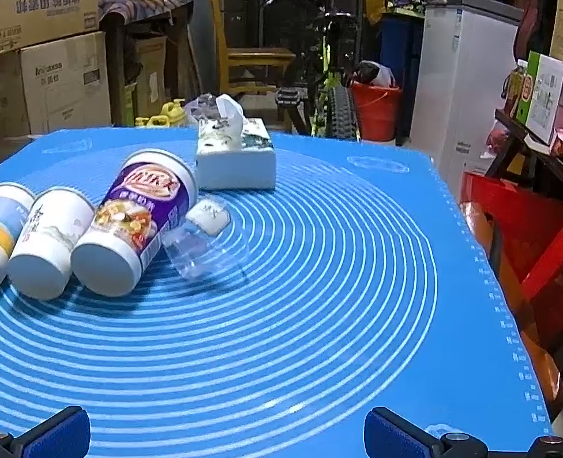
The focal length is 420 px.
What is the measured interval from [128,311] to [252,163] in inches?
9.18

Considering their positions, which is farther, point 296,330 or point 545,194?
point 545,194

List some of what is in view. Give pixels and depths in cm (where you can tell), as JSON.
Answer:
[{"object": "clear cup", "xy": [202, 241]}, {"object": "tissue box", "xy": [236, 155], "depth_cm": 46.1}, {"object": "white cup", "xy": [50, 243], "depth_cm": 28.3}, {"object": "purple cup", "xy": [133, 229], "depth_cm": 29.8}]

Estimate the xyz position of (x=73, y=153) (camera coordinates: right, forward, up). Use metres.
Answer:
(-0.309, 0.596, 0.126)

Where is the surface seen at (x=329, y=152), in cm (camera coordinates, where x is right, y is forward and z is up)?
(7.0, 61.8, 11.1)

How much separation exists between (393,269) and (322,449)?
0.192m

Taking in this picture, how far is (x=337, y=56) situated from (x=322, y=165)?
69.9 centimetres

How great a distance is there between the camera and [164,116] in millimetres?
1659

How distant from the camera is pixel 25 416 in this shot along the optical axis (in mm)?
200

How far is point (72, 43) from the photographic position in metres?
1.052

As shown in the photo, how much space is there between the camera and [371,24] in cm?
227.8

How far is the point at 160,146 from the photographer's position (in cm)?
61.2

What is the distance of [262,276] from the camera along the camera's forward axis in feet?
1.116

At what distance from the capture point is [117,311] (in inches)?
11.45

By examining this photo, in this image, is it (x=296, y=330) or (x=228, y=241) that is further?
(x=228, y=241)

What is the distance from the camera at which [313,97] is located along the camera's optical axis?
1277 mm

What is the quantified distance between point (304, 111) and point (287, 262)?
1.037 meters

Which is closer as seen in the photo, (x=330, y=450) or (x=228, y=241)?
(x=330, y=450)
